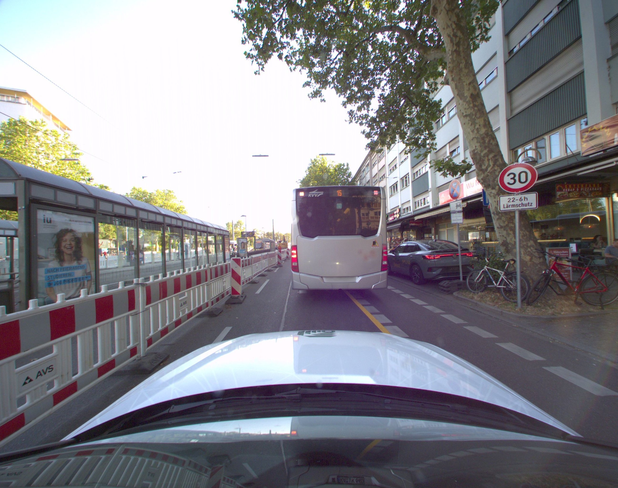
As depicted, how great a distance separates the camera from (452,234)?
667 inches

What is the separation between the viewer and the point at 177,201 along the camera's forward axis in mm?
67311

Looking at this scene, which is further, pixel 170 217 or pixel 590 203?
pixel 590 203

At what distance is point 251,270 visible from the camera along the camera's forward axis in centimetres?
933

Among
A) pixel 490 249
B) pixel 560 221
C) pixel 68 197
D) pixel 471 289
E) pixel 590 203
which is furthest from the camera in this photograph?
pixel 560 221

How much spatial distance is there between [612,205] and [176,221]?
15.5 metres

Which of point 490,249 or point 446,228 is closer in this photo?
point 490,249

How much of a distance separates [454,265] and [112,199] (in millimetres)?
10176

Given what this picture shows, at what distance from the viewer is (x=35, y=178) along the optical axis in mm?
4210

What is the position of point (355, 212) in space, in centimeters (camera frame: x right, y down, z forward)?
(107, -77, 593)

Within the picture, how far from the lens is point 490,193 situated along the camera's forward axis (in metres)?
5.44

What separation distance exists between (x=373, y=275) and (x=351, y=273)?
1.90ft

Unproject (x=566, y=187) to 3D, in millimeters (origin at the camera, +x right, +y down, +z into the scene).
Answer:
(8557, -1827, 7803)

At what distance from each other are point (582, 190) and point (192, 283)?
12.2 m

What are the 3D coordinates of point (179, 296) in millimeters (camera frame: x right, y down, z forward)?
(-2294, 905, 3965)

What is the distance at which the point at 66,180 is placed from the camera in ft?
16.4

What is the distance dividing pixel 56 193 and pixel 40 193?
305 millimetres

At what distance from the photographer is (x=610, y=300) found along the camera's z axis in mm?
4518

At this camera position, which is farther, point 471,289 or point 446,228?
point 446,228

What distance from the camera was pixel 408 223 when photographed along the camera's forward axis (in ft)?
77.7

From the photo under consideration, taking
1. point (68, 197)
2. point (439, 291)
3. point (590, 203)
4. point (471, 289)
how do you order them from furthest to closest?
point (590, 203) → point (439, 291) → point (471, 289) → point (68, 197)

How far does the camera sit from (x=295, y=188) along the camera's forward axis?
605 cm

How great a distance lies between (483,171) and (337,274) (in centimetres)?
423
